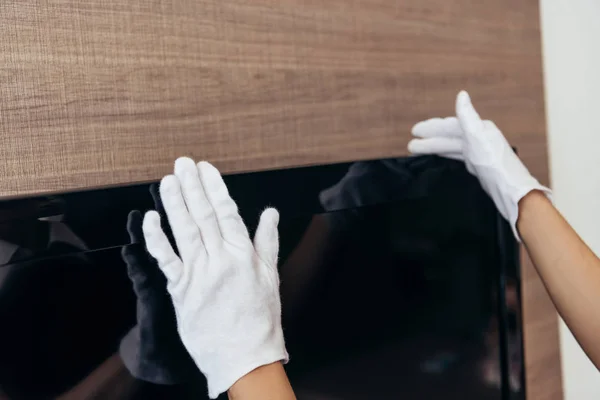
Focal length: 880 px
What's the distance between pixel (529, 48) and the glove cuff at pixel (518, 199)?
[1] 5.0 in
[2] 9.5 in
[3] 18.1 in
[3]
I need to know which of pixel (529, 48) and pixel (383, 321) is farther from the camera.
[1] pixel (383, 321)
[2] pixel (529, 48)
[2]
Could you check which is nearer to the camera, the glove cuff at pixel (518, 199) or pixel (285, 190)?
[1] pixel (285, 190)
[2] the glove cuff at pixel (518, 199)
[1]
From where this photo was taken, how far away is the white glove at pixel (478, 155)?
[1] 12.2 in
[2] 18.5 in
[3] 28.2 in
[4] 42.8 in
[4]
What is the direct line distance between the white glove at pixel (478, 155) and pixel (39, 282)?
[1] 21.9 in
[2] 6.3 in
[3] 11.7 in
[1]
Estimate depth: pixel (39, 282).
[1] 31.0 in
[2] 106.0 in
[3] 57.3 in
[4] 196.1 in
[1]
